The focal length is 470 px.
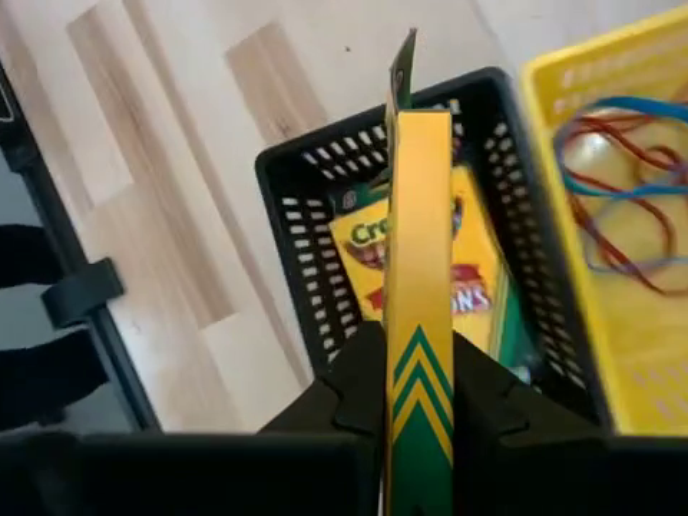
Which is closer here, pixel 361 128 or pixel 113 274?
pixel 361 128

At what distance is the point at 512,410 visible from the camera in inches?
2.50

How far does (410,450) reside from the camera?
0.220ft

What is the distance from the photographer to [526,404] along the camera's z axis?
0.065m

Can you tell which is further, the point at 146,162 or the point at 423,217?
the point at 146,162

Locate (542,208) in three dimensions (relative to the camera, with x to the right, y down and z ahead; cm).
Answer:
(7.9, -2.0, 18.3)

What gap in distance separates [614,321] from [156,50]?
291 millimetres

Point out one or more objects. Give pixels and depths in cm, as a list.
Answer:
- black basket (316,187): 23.3 cm

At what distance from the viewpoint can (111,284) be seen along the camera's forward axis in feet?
0.949

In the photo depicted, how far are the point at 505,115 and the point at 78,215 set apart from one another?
262mm

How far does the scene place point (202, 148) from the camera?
0.274 metres

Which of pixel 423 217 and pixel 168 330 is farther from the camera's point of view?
pixel 168 330

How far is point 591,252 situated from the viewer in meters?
0.216

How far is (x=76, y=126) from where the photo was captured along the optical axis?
0.973ft

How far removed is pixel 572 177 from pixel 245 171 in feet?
0.565

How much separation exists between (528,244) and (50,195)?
290mm

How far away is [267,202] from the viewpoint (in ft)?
0.679

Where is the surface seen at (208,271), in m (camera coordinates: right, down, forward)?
(-0.079, 0.008, 0.276)
